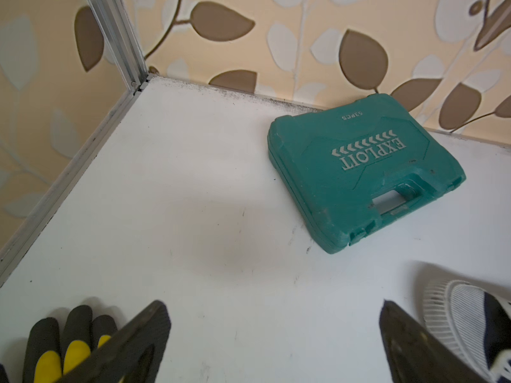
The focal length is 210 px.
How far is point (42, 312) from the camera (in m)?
0.21
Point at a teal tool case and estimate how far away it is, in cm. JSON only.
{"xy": [363, 169], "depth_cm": 28.0}
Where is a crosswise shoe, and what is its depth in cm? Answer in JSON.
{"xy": [465, 315], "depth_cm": 21.8}
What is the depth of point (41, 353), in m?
0.18
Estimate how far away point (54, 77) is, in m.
0.29
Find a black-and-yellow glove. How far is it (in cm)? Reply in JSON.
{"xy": [61, 342], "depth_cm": 18.6}
